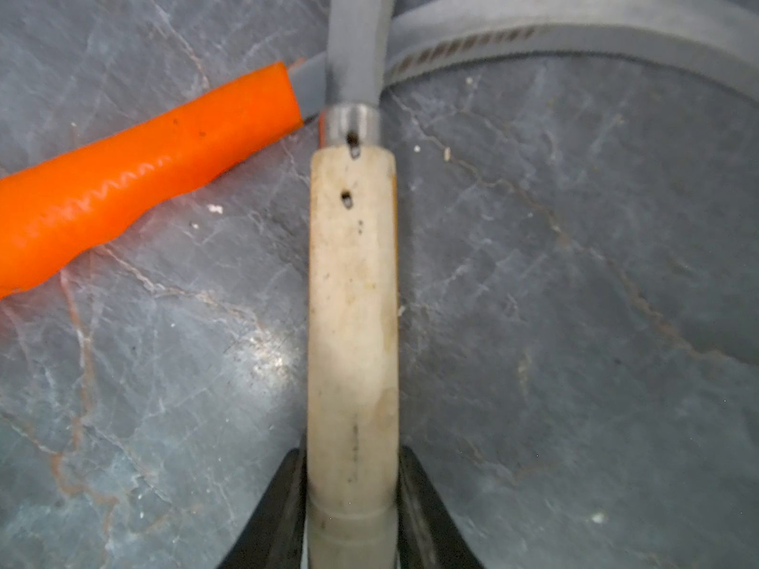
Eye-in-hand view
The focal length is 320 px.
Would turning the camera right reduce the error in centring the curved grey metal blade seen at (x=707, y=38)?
Yes.
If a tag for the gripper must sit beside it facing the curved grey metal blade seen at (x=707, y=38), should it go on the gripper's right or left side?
Right.
